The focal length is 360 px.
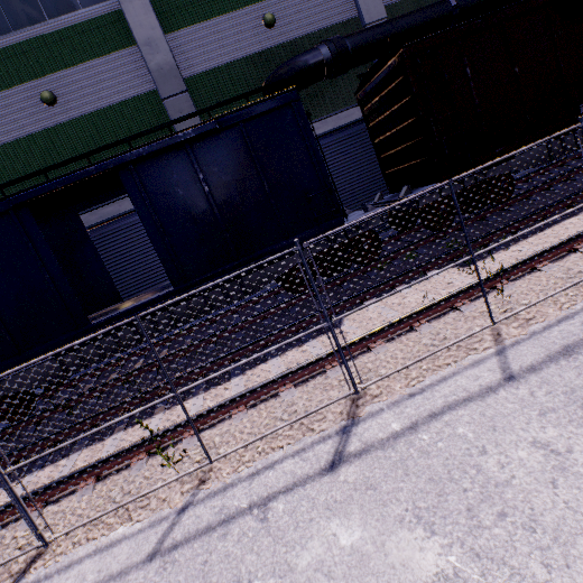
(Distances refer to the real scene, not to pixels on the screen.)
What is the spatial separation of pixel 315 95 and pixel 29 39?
973 centimetres

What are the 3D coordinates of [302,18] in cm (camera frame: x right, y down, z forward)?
(37, -1003, 1280)

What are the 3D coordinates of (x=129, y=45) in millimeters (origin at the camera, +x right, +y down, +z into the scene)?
(-5555, -8437, 11834)

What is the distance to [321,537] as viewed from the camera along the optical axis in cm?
314

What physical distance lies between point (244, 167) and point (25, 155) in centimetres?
875

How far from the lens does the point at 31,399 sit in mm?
8597

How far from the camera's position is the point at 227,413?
5.36 meters

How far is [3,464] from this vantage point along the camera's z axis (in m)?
6.85

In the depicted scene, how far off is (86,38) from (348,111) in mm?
9401

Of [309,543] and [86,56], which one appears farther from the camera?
[86,56]

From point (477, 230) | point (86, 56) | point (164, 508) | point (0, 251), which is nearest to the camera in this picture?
point (164, 508)

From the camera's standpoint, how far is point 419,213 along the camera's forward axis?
9958 mm

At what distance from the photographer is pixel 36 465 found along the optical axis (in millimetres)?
6439

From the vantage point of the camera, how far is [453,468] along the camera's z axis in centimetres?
334

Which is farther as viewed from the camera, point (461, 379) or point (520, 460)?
point (461, 379)

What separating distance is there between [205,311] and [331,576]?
22.1ft

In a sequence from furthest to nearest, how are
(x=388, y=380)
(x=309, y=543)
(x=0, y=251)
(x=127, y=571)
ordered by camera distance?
(x=0, y=251) > (x=388, y=380) > (x=127, y=571) > (x=309, y=543)

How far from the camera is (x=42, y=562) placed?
4.12m

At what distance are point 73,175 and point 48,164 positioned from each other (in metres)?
6.03

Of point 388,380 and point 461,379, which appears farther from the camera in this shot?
point 388,380

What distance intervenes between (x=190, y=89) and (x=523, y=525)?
46.7 ft

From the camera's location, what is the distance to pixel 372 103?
10.8 metres

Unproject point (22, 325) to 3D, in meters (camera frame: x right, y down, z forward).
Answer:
(-6.03, 0.75, 7.93)
